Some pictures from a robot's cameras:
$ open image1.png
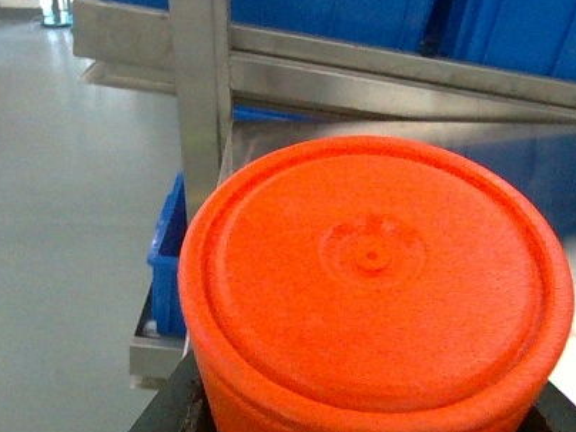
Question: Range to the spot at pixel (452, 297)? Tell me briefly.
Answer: I'd say 0.07 m.

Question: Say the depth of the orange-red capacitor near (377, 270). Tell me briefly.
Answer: Somewhere near 0.07 m.

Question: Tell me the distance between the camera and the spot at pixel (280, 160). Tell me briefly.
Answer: 0.08 m, roughly.

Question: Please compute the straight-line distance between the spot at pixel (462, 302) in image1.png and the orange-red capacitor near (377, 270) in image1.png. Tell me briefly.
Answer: Just about 0.01 m.

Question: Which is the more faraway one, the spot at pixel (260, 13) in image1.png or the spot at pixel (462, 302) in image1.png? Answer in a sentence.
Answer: The farther one is the spot at pixel (260, 13) in image1.png.

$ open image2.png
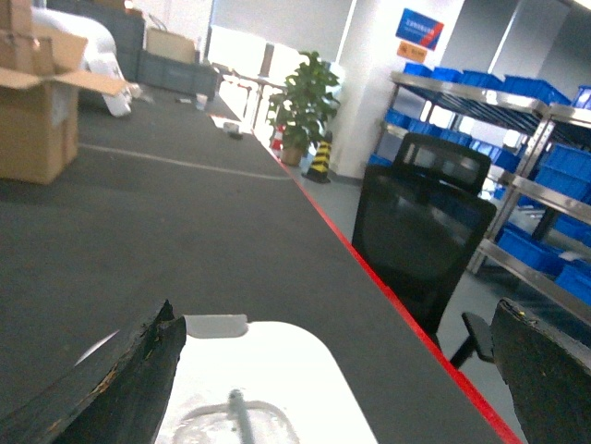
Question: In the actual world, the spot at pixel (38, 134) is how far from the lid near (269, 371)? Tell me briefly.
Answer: 0.83 m or so.

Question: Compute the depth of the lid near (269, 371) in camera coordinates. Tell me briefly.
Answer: That's 0.34 m.

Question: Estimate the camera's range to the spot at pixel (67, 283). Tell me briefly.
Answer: Close to 0.61 m.

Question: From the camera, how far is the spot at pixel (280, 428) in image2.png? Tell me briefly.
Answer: 0.29 m from the camera.

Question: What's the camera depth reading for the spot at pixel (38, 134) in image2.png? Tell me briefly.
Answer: About 0.84 m from the camera.

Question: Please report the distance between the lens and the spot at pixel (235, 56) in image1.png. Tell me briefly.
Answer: Maybe 0.71 m.

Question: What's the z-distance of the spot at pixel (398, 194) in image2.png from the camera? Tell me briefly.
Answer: Roughly 1.40 m.

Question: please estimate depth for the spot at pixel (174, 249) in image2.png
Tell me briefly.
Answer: 0.80 m or so.

